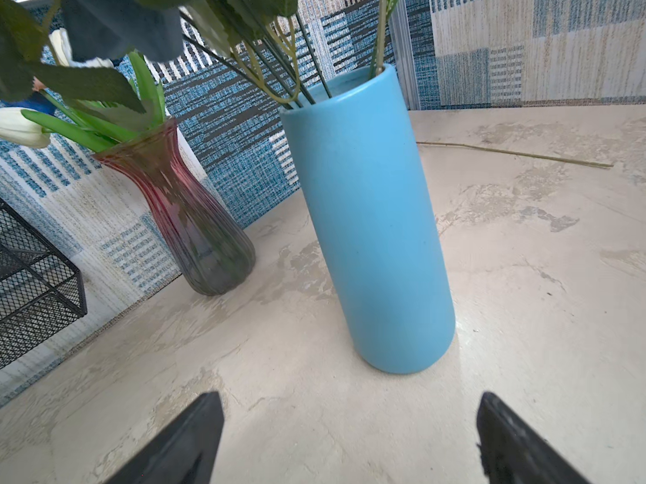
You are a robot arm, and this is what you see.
Looking through the wrist camera, do I go up or down to face the tall blue vase at column 349, row 135 head-on? Answer: up
Operator question: how far should I jog the arm left/right and up/down to center on the cream tulip at column 7, row 122? Answer: left 30.7cm / up 5.9cm
Robot, how far forward along the tool axis is the cream tulip at column 7, row 122 from your fingertips? Answer: about 22.7cm
How much left-right adjustment before the fingers are lined up with the tall blue vase at column 349, row 135? Answer: right 0.4cm
With 5cm more along my pointing direction, would I still be short of the tall blue vase at column 349, row 135? (yes/no) Answer: yes
